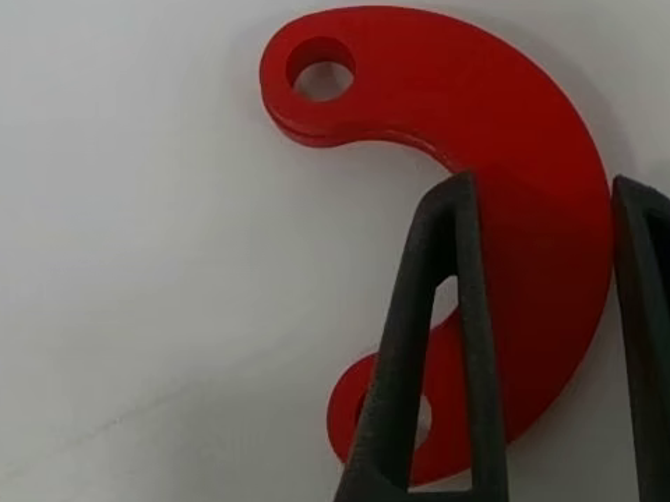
Relative to the camera, point x=512, y=410 sits at a depth of 11.6 cm.
Measured in 3D, the distance from point x=225, y=311 to point x=311, y=250 is 1.5 cm.
The distance between the lens and point x=311, y=250 is 13.4 cm.
